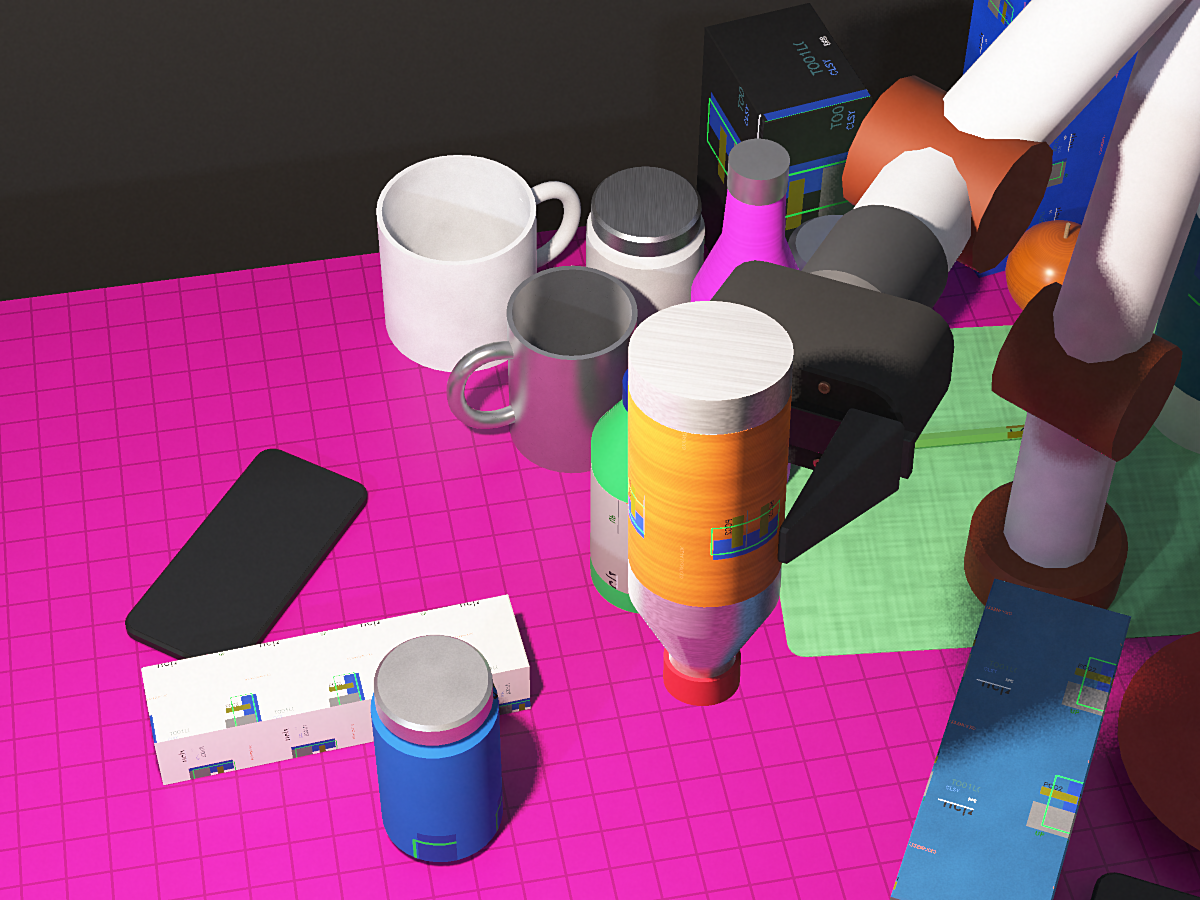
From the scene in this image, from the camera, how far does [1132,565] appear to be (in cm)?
135.1

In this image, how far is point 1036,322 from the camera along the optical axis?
3.966 feet

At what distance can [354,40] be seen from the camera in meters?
1.758

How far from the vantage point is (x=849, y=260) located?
3.308ft

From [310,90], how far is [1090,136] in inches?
23.75

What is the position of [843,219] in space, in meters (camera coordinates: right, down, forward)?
(0.102, -0.096, 1.044)

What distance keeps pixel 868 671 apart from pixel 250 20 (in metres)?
0.703

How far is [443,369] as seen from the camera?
1441 mm

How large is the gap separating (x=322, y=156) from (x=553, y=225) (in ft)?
0.650

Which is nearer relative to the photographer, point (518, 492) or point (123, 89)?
point (518, 492)

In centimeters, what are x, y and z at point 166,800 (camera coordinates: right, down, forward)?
(-21.6, 17.5, 124.9)

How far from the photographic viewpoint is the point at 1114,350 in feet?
3.899

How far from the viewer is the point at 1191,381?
4.498 feet

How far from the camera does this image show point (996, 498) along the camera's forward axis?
133.6 cm

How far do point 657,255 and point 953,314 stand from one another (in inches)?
7.87

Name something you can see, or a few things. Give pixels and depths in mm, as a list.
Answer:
- bottle (706, 485): 876 mm
- phone (247, 558): 1340 mm

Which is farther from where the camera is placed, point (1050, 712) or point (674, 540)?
point (1050, 712)

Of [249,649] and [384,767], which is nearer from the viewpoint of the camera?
[384,767]
